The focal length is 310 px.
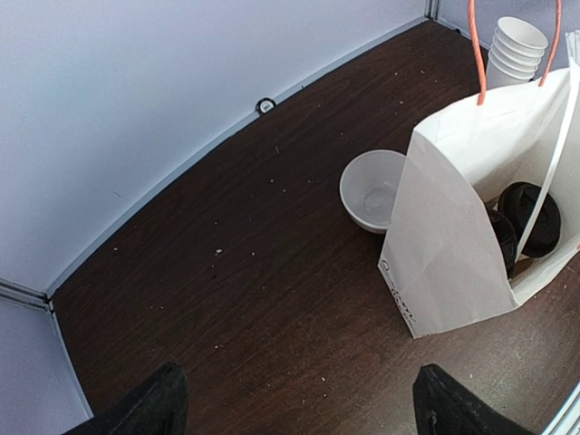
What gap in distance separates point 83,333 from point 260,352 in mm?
336

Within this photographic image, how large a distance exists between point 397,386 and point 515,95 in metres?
0.340

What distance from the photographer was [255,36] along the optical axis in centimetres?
44.6

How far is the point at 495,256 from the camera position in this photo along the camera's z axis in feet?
0.427

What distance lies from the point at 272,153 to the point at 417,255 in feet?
1.103

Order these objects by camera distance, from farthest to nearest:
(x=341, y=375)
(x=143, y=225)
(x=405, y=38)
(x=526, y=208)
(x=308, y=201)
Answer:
(x=405, y=38), (x=143, y=225), (x=308, y=201), (x=341, y=375), (x=526, y=208)

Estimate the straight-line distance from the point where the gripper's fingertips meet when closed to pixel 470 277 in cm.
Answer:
12.5

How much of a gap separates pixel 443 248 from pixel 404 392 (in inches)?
9.56

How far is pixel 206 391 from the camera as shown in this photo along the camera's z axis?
36.6cm

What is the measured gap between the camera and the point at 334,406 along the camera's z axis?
0.337 metres

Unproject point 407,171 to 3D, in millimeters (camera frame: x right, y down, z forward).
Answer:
(72, -36, 191)

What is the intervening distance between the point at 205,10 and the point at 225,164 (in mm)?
261

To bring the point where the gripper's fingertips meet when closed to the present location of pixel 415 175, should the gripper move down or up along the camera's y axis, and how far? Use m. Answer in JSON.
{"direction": "up", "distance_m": 0.086}

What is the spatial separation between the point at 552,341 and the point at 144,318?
613mm

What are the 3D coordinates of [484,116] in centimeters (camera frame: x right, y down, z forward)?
(13.2, -7.8, 17.9)

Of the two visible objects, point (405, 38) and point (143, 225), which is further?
point (405, 38)

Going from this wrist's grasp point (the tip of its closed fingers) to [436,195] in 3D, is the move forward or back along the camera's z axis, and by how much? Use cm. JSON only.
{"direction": "forward", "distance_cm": 7.8}

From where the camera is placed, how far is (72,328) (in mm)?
435

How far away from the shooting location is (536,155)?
254mm

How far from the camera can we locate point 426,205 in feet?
0.614

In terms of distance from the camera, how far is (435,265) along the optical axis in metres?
0.209

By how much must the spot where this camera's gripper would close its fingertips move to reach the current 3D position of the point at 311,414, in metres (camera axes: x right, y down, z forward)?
(0.016, 0.185, 0.243)

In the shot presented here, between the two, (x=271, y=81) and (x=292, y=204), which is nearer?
(x=292, y=204)

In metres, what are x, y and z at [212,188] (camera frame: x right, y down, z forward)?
(-0.144, -0.065, 0.496)

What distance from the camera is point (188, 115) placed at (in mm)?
482

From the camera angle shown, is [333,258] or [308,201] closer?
[333,258]

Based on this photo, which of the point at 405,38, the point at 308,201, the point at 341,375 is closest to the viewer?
the point at 341,375
